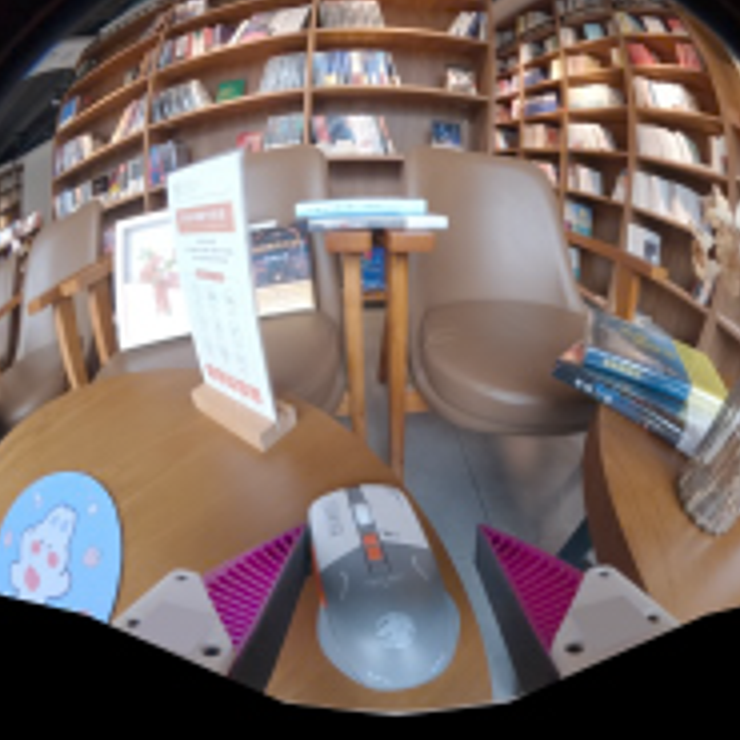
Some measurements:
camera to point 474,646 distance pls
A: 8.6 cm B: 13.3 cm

B

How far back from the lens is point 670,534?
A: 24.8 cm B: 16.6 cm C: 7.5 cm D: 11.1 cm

B

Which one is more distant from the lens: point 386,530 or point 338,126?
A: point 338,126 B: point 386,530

A

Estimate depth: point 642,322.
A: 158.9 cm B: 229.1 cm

A

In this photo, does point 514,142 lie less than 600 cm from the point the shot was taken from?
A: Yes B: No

A

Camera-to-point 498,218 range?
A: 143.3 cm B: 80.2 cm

B

